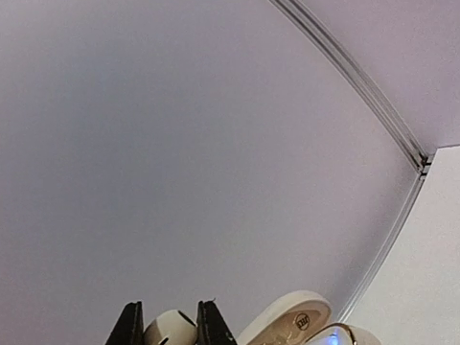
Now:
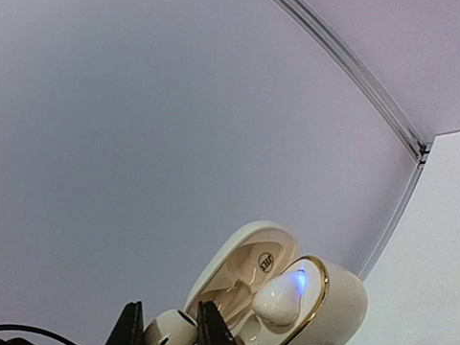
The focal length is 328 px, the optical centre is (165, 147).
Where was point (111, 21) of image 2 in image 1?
[117, 30]
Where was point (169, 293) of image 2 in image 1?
[172, 303]
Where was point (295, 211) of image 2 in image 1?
[297, 221]
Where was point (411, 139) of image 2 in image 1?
[412, 150]
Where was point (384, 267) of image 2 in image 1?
[384, 278]
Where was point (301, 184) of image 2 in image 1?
[304, 195]
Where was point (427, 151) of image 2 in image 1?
[429, 163]
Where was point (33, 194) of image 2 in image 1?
[37, 204]
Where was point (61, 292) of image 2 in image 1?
[66, 302]
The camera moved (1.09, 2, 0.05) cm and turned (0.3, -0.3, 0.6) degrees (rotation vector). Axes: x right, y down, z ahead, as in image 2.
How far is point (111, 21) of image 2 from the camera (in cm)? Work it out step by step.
Same point in image 1: (117, 30)
Lens distortion: too large to triangulate
Depth: about 52.2 cm
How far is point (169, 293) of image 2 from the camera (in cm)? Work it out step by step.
Same point in image 1: (172, 303)
Lens distortion: too large to triangulate
Depth: about 48.5 cm
